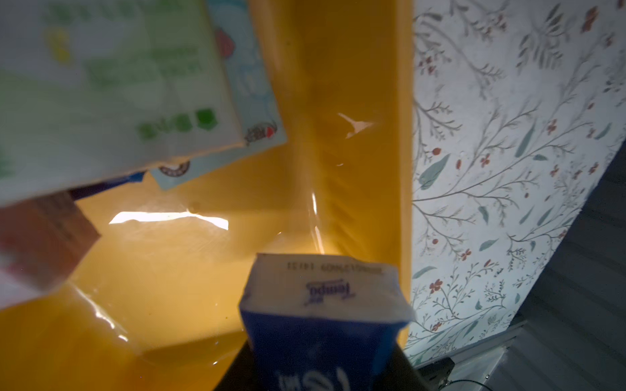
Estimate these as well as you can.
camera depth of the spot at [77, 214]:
0.070 meters
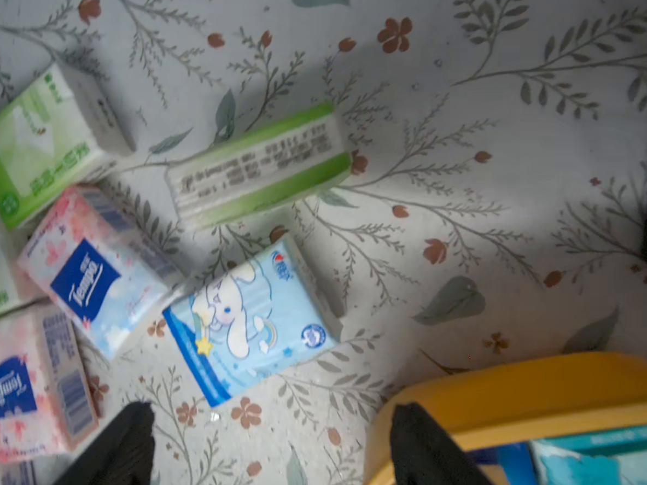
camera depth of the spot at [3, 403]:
0.189 meters
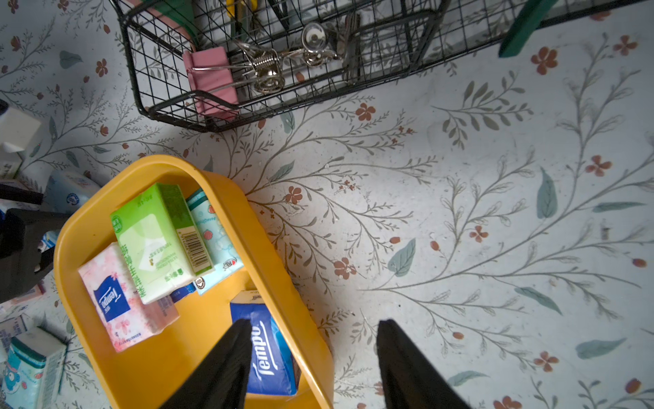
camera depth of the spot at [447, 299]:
0.193 meters
